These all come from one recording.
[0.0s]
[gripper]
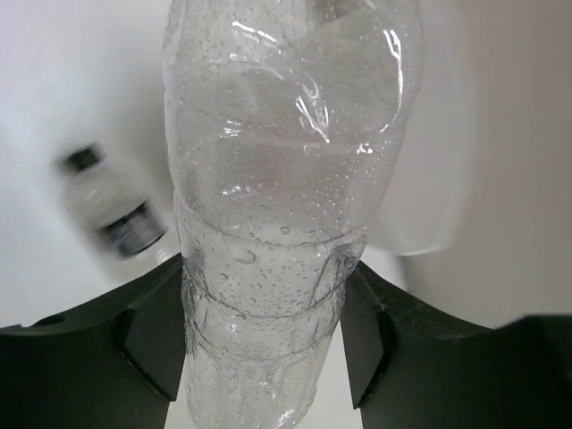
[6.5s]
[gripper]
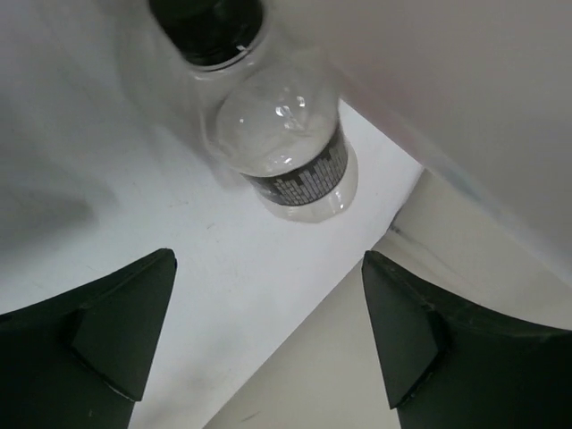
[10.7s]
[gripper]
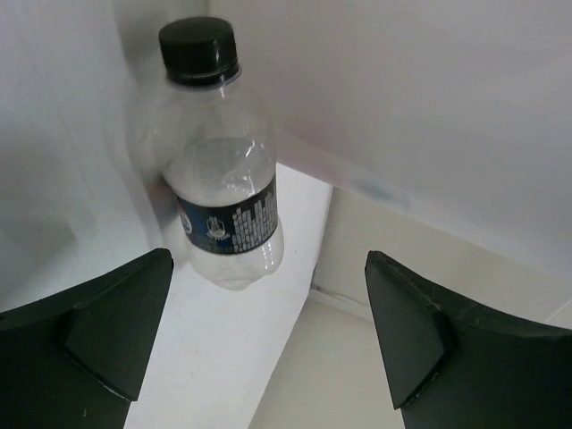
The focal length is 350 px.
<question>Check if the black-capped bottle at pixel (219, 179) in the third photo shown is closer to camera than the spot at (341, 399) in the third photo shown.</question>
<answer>Yes</answer>
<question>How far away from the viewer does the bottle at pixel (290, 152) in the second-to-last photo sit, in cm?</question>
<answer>Approximately 13.6 cm.</answer>
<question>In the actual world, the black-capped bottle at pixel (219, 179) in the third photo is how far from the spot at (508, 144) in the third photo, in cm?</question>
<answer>Just about 12.0 cm.</answer>
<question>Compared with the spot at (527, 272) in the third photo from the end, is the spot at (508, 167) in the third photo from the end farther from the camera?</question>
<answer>No</answer>
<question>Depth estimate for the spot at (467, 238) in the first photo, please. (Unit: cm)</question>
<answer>Estimated at 79.9 cm.</answer>
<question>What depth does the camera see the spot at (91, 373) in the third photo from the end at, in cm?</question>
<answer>Roughly 6.7 cm.</answer>
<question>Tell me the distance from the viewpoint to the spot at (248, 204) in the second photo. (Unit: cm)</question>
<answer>It's roughly 26.0 cm from the lens.</answer>
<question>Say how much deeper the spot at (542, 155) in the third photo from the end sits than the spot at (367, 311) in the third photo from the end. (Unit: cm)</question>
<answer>The gap is 49.9 cm.</answer>
